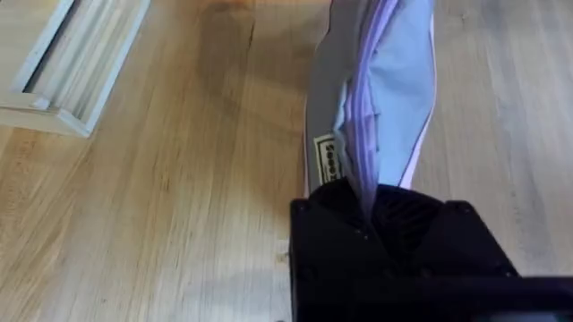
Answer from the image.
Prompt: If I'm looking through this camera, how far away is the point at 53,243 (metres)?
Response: It's roughly 0.280 m from the lens.

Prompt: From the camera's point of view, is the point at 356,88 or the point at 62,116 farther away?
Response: The point at 62,116.

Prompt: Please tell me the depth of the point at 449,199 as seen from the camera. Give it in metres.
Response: Roughly 0.262 m from the viewpoint.

